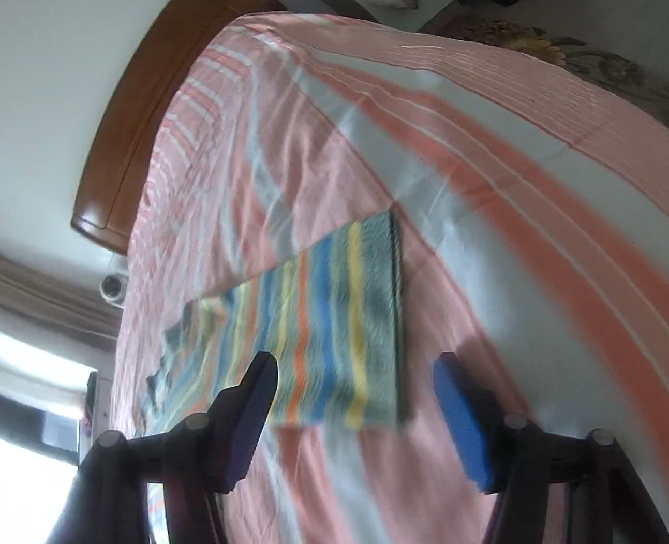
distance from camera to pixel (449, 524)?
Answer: 0.079 metres
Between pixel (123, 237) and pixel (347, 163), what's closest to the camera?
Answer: pixel (347, 163)
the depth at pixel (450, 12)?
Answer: 0.963 metres
